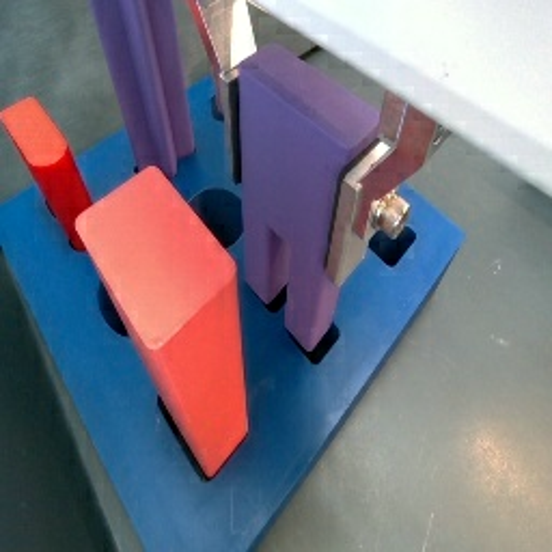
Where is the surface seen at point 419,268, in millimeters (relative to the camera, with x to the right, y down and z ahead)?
(95, -5, 213)

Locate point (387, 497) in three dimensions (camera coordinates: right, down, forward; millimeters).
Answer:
(71, 98, 201)

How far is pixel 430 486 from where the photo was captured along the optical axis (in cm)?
20.4

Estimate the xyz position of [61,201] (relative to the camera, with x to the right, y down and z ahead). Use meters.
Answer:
(-0.117, -0.032, 0.188)

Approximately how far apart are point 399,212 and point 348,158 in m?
0.02

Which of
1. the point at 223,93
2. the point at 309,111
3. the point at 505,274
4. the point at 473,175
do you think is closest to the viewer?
the point at 309,111

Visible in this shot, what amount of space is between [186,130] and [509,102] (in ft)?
0.71

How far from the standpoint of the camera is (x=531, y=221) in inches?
11.84

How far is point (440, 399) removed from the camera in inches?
8.96

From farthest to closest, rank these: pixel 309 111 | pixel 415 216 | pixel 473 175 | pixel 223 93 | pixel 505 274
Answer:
pixel 473 175
pixel 505 274
pixel 415 216
pixel 223 93
pixel 309 111

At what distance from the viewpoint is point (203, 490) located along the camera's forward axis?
155 millimetres

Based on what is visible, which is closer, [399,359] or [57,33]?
[399,359]

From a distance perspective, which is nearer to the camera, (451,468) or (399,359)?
(451,468)

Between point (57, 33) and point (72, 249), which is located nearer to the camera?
point (72, 249)

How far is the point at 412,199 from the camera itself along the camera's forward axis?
9.41 inches

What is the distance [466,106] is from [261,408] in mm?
138

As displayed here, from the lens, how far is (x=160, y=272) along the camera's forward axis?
8.1cm

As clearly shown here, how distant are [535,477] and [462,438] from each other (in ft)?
0.14

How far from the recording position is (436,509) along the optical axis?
0.651ft

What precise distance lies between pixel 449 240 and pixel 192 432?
19.2cm

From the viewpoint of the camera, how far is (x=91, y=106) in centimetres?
29.3

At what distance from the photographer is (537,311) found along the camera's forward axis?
0.26 metres

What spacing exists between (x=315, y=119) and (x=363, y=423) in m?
0.16
